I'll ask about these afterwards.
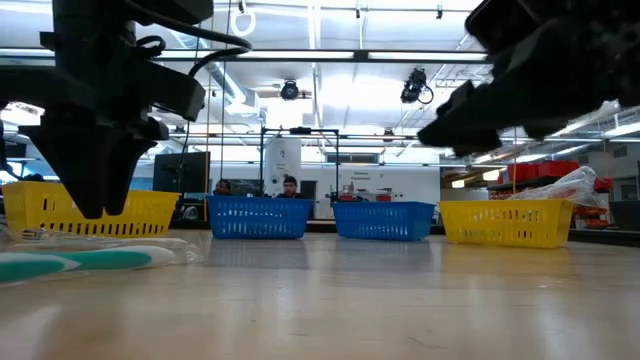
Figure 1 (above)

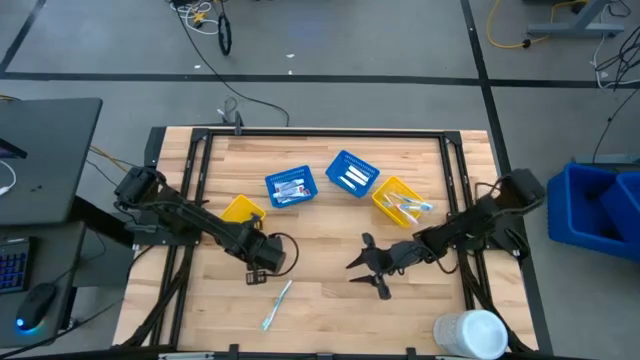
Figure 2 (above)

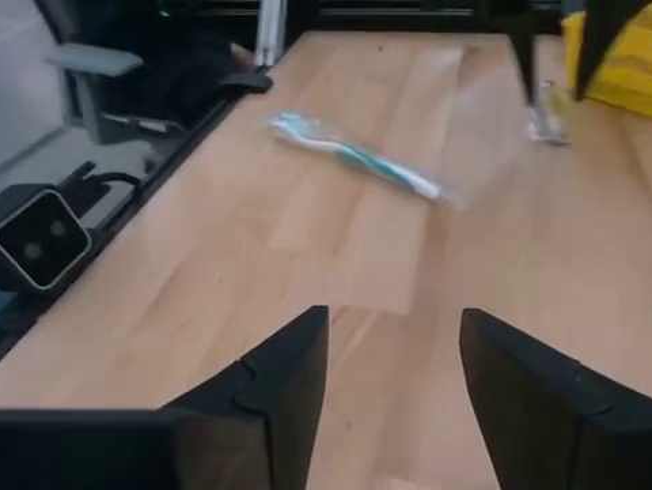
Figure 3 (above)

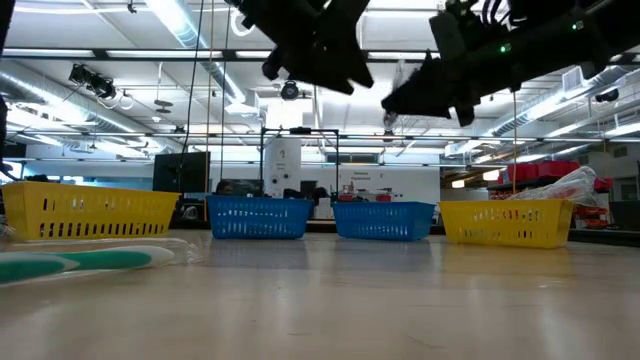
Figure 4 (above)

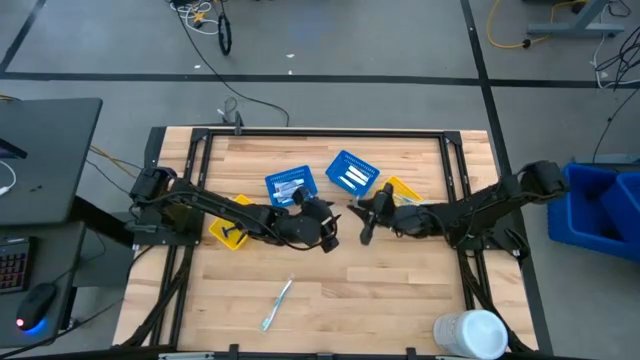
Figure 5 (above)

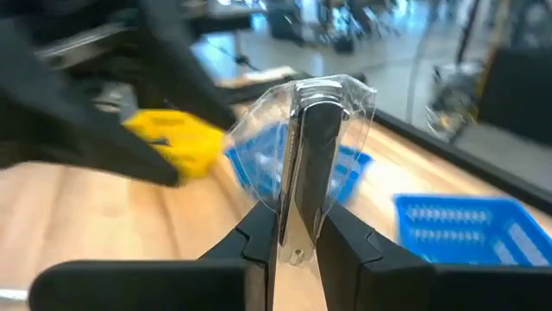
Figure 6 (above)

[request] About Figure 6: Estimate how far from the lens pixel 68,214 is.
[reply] 14.0 inches
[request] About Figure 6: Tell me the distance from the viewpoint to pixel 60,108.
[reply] 3.8 inches
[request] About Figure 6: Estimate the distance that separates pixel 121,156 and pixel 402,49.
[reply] 175.2 inches
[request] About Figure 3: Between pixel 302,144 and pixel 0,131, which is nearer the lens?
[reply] Pixel 302,144
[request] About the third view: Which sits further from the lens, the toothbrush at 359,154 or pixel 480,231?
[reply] The toothbrush at 359,154
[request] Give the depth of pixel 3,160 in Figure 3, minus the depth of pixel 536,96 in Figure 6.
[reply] 11.0 inches
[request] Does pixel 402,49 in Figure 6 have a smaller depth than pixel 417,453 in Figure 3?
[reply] No
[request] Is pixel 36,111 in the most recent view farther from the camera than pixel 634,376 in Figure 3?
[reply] No
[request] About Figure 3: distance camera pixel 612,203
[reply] 10.3 inches
